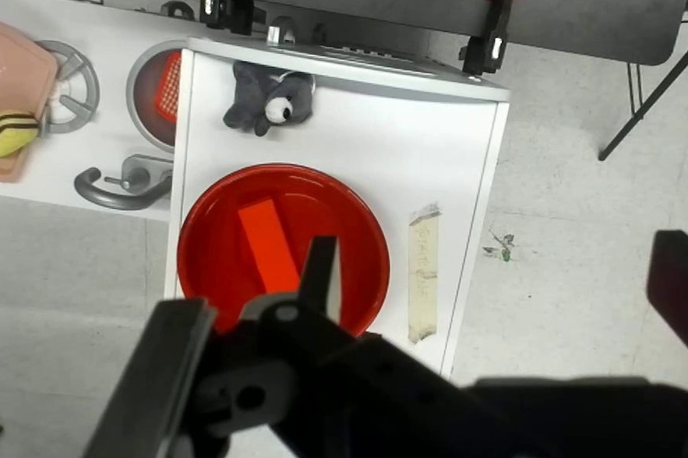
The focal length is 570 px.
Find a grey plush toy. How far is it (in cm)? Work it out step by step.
Location: (272, 103)
Endpoints: (235, 96), (310, 110)
Size in pixels = sqrt((310 - 235)^2 + (110 - 96)^2) = 76 px
Actual size: about 5.5 cm
Distance from the camera = focal length * actual size / size in pixels = 570 * 5.5 / 76 = 41.2 cm
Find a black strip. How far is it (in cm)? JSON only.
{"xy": [12, 115], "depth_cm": 77.4}
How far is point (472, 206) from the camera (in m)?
0.46
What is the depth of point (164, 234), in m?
1.37
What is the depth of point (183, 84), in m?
0.44
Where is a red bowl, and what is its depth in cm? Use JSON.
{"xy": [320, 209], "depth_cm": 46.0}
